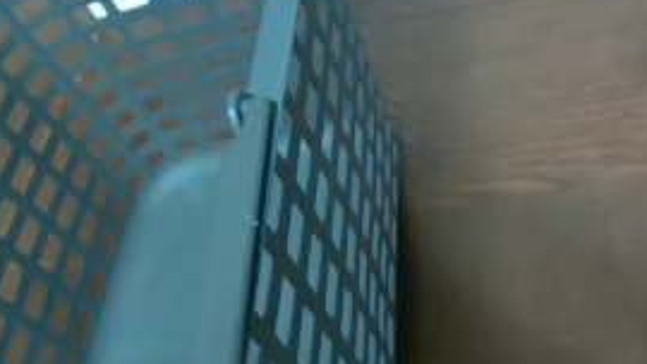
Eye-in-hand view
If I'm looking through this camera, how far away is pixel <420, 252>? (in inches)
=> 21.7in
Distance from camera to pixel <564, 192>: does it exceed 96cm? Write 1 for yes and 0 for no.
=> 0
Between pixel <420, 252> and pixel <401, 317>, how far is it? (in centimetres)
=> 5.0cm
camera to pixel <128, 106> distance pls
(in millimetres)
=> 621mm
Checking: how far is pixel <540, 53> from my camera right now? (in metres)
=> 0.620m
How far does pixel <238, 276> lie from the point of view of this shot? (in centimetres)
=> 23.2cm
